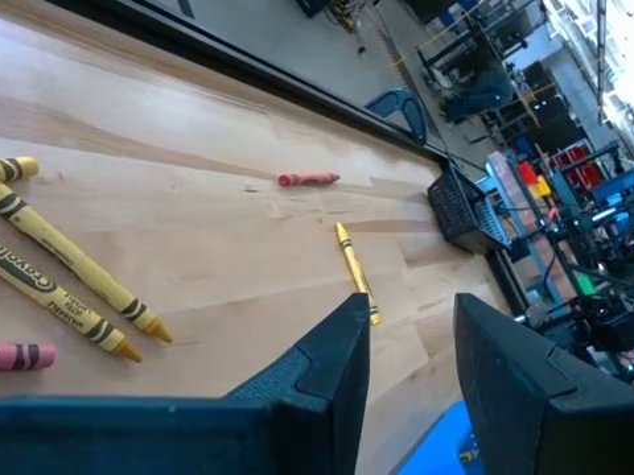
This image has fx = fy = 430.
**Question:** If the wrist camera were remounted upside down, on which side of the gripper would the yellow crayon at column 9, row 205 show up in its photos, left or right?
**Answer:** right

**Question:** To blur out the yellow crayon for privacy, which half of the image should I blur, left or right?
**Answer:** left

